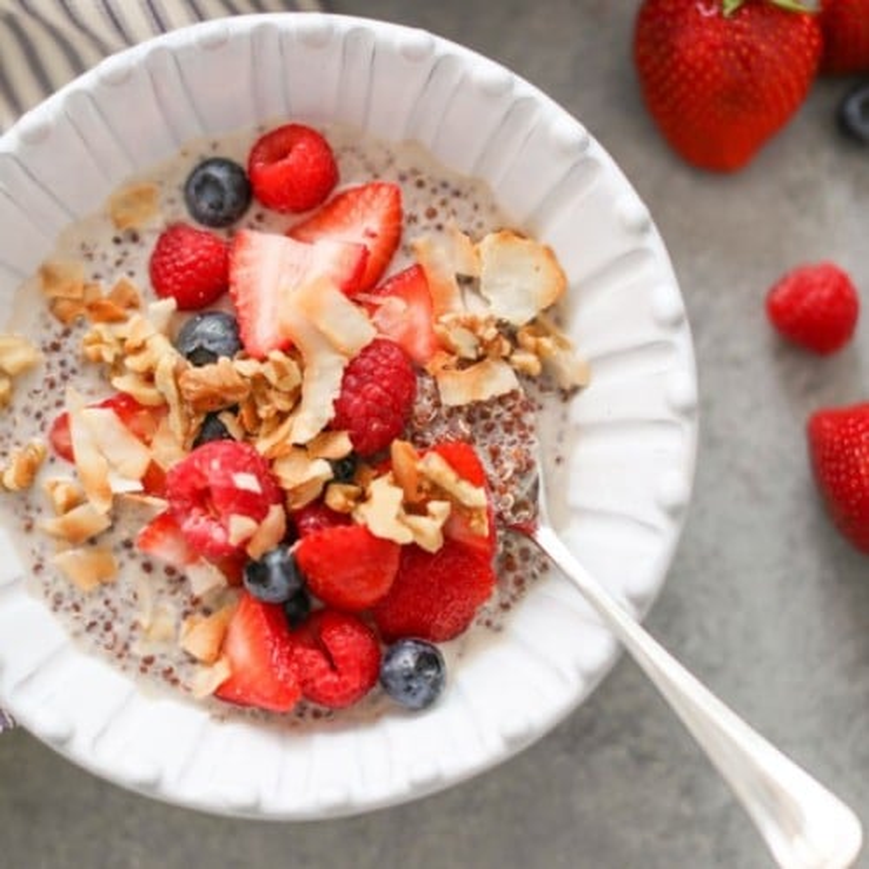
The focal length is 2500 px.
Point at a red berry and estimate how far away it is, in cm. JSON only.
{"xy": [435, 593], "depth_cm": 53.4}
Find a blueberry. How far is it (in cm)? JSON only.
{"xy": [218, 192], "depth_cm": 55.0}
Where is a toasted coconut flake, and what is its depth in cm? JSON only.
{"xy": [518, 277], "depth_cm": 55.0}
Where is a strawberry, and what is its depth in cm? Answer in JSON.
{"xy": [278, 280], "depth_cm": 54.2}
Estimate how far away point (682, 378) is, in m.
0.533
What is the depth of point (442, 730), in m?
0.538
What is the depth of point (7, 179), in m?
0.537
